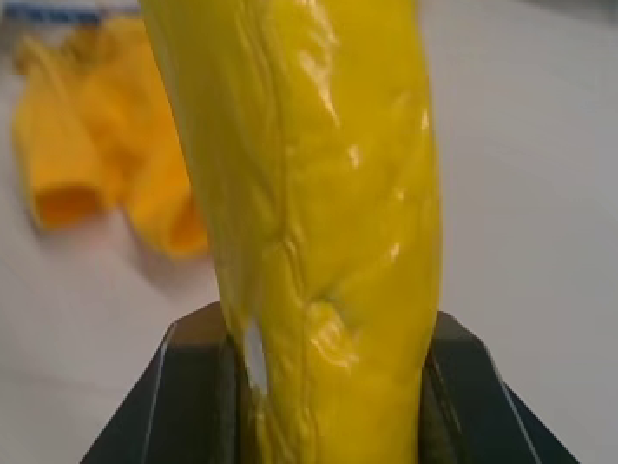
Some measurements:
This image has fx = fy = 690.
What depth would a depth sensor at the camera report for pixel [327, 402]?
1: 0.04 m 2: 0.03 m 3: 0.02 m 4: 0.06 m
4
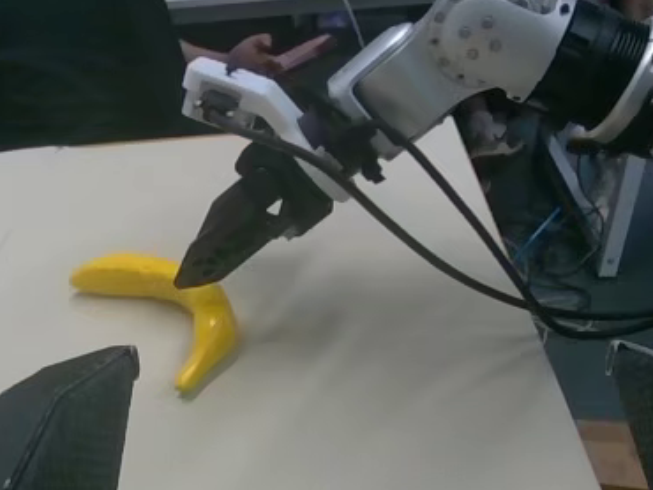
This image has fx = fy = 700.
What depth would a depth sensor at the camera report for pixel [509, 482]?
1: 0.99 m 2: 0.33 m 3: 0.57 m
2
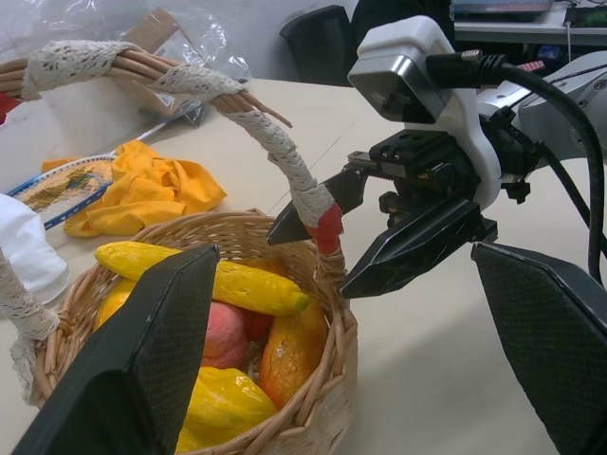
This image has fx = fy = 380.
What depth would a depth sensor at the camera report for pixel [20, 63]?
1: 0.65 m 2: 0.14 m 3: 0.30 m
2
